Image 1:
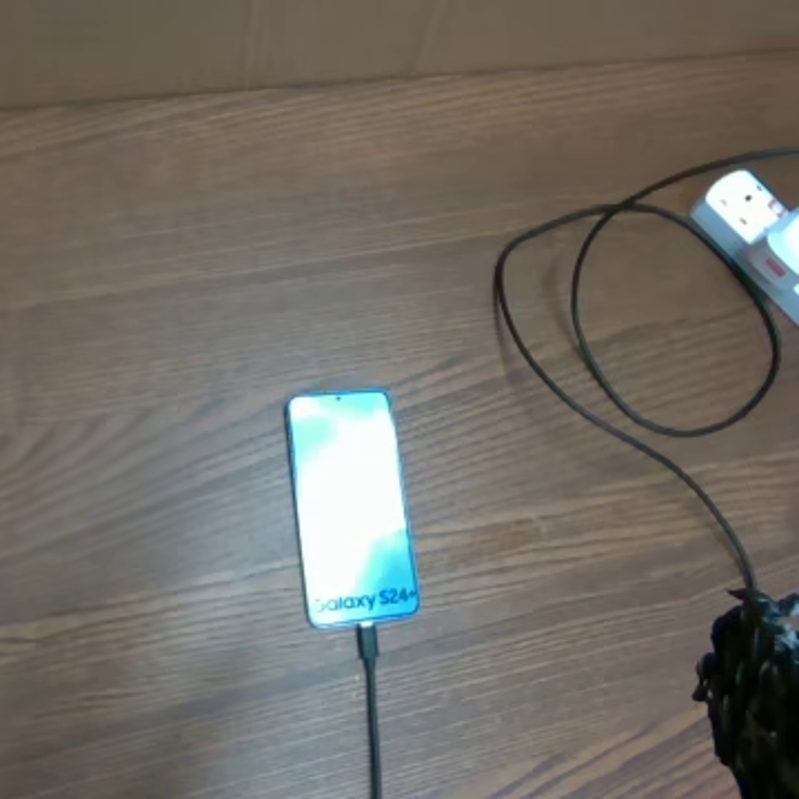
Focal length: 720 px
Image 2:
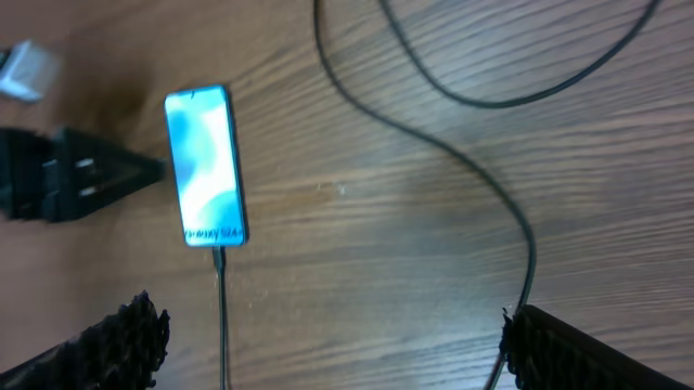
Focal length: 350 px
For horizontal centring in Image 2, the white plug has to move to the right.
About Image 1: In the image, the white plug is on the right.
